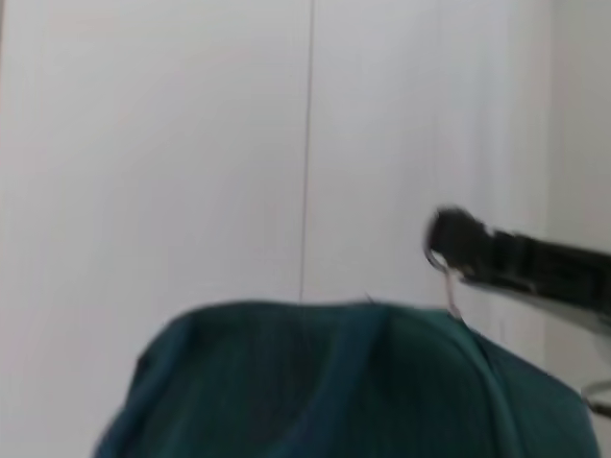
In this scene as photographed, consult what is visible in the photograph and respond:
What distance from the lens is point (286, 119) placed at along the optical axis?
69.0 centimetres

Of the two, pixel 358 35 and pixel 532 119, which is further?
pixel 532 119

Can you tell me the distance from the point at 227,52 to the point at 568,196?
3.729 feet

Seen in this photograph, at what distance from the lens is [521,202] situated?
1351 millimetres

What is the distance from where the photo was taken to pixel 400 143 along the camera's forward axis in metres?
0.91

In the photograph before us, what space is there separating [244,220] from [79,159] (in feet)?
0.62

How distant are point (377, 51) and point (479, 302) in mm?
509

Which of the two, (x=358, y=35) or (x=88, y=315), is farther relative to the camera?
(x=358, y=35)

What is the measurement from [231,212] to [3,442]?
0.907 feet

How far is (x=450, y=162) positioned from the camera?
1.05 meters

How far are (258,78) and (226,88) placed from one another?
50mm

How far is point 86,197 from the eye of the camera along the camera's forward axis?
0.49m

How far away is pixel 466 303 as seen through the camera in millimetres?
1092

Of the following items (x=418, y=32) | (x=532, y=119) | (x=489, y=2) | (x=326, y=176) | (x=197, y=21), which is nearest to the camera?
(x=197, y=21)

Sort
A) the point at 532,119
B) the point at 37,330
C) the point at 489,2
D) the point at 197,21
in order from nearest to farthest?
the point at 37,330
the point at 197,21
the point at 489,2
the point at 532,119

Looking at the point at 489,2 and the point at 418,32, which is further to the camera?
the point at 489,2

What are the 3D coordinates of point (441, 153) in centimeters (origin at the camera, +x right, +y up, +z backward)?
(21.7, 12.0, -101.6)

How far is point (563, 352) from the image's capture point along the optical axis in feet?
4.80

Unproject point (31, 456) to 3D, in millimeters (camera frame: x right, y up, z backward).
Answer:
(-197, -164, -464)

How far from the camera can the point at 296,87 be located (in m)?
0.71

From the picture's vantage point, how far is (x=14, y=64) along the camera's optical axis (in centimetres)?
44.5

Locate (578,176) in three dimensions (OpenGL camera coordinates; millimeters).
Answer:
(643, 123, -1509)

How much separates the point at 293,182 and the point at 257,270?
0.11 metres
